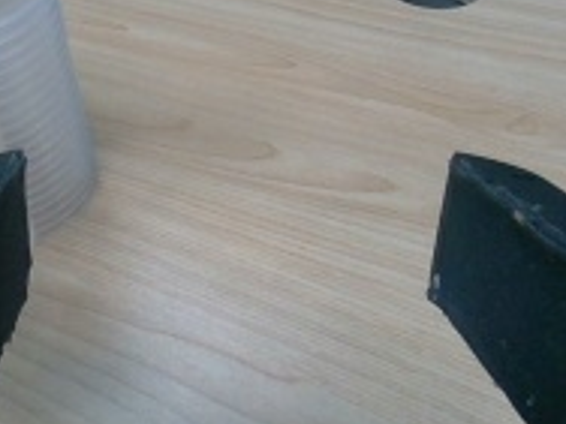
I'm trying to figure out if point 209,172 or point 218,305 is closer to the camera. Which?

point 218,305

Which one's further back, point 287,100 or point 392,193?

point 287,100

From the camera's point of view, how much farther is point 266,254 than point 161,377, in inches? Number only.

1.4

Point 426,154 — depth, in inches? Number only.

11.1

